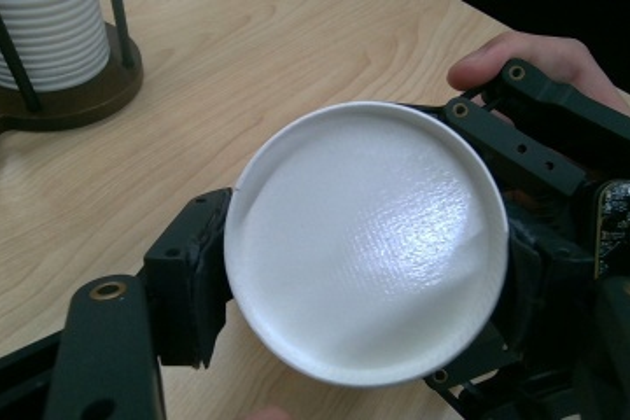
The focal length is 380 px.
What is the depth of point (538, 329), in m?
0.071
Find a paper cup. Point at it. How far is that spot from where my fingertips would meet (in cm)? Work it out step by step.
Where the fingertips would meet: at (340, 235), depth ≈ 11.4 cm
Paper cup: at (368, 237), depth ≈ 7.8 cm
Forward = object depth - fingertip depth = 7.8 - 11.4 = -3.6 cm
Right of the fingertips ≈ 0.3 cm
Down from the fingertips ≈ -0.2 cm
Distance = √(forward² + right² + down²) = √((-3.6)² + 0.3² + (-0.2)²) = 3.6 cm
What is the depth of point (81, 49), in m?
0.219
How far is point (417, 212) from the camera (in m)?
0.079
